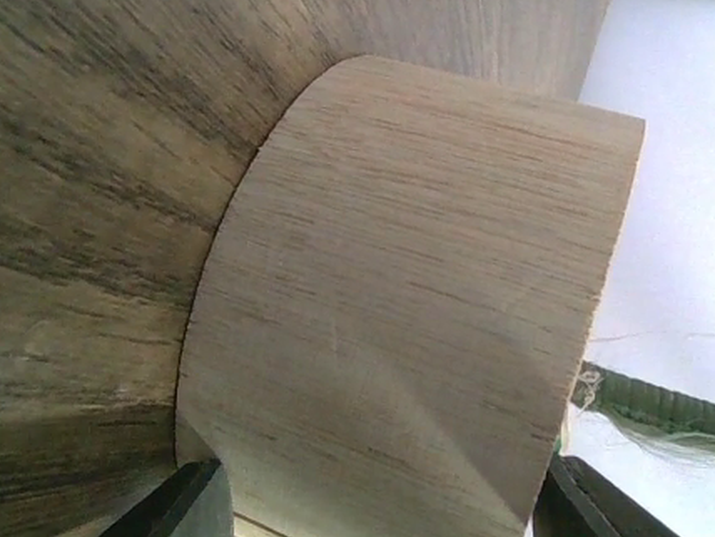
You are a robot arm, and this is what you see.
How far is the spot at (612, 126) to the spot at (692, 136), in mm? Close to 686 mm.
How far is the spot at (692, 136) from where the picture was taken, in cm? 68.7 cm.
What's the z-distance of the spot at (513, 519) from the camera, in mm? It's roughly 78 mm from the lens.
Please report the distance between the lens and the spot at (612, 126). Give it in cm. Estimated at 9.4 cm.
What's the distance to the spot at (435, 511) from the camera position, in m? Depth: 0.081 m.
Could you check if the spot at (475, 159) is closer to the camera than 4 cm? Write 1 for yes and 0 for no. 0
